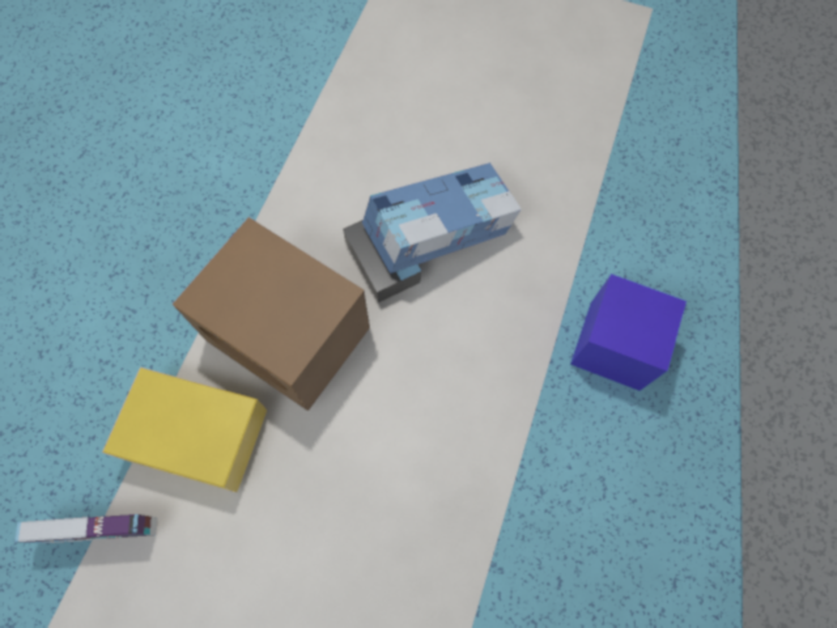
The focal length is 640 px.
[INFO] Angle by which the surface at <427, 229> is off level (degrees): 16
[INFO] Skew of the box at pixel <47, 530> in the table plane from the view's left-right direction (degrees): 4
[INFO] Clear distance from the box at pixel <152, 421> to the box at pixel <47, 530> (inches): 1
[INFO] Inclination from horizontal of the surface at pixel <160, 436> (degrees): 0
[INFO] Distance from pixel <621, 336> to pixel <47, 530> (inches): 13
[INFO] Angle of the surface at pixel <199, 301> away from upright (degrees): 90
